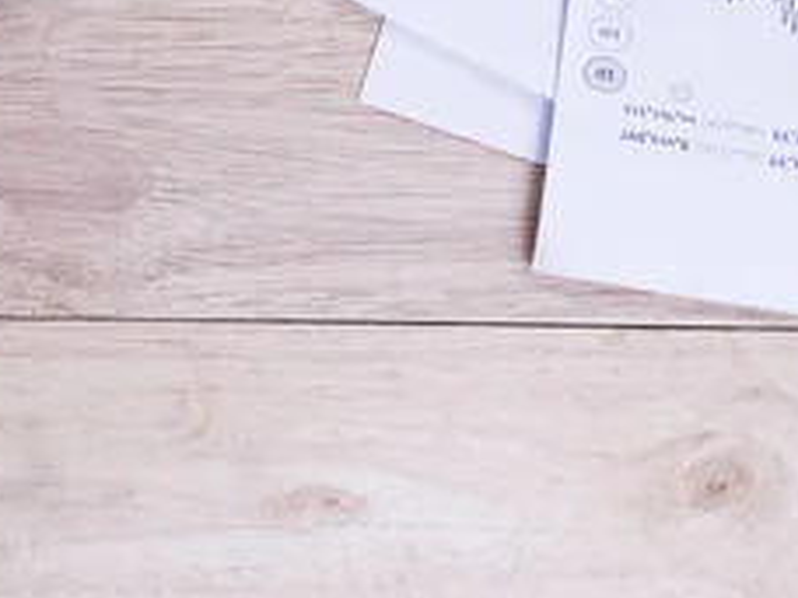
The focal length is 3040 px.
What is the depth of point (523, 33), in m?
0.747
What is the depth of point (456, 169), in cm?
74.4
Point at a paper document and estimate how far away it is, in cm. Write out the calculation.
Location: (453, 96)
Opposite edges: (376, 61), (547, 138)
Span in the image = sqrt((547 - 376)^2 + (138 - 61)^2) = 188 px
True span ≈ 4.6 cm
Distance from the camera = focal length * true span / span in the image = 3040 * 4.6 / 188 = 74.4 cm
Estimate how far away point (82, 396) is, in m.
0.733
